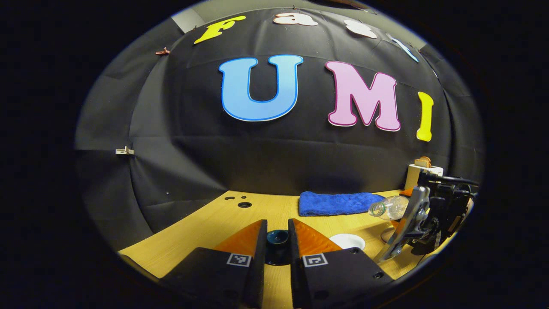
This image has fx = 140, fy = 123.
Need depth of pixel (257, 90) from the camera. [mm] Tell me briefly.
Pixel (257, 90) sits about 429 mm away.
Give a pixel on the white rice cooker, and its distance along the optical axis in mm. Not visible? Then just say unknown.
unknown
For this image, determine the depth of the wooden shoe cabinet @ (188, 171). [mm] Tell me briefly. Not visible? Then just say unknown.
unknown
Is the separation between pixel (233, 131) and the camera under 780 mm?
yes
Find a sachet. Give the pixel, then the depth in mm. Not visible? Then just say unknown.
unknown
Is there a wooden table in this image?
yes
